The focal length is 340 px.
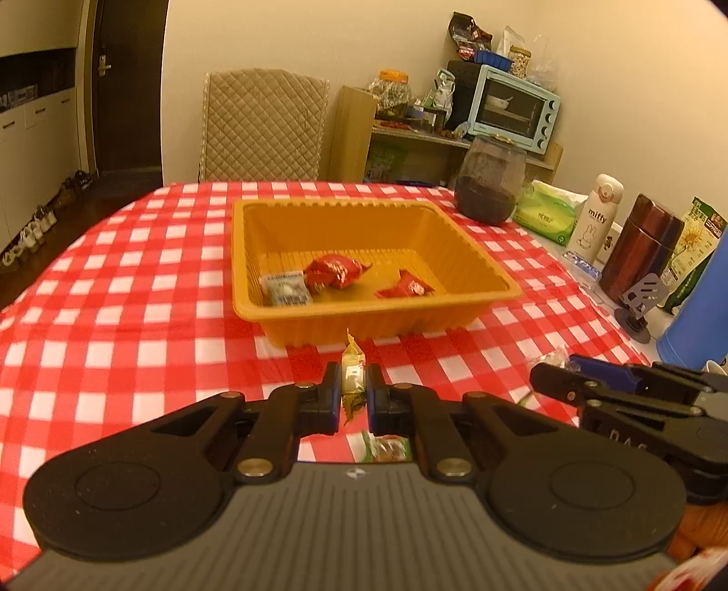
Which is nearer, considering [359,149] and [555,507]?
[555,507]

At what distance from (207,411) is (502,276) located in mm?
329

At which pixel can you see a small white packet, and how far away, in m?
(286,288), 0.332 m

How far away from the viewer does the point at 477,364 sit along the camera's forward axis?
32.4 cm

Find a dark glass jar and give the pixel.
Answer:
(489,186)

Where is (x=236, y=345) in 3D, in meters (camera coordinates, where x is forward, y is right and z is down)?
(0.292, -0.107, 0.053)

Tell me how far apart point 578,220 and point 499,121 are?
843mm

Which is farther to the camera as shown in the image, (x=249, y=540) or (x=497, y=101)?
(x=497, y=101)

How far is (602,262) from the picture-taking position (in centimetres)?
60.4

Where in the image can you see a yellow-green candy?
(352,371)

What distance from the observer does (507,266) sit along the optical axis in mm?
505

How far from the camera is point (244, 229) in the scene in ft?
1.095

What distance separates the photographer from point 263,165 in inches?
44.03

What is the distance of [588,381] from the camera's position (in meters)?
0.151

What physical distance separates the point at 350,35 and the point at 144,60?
6.914 ft

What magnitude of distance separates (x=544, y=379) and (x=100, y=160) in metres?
3.491

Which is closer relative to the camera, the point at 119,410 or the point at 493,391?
the point at 119,410

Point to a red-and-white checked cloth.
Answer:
[136,328]

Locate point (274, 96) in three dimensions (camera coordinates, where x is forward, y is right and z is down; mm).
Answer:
(1003, -275, -650)

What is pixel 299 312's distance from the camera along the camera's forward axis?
245mm

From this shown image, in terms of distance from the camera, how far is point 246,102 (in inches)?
38.58

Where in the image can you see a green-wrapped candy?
[387,447]

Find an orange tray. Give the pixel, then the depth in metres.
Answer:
(496, 291), 0.313 metres
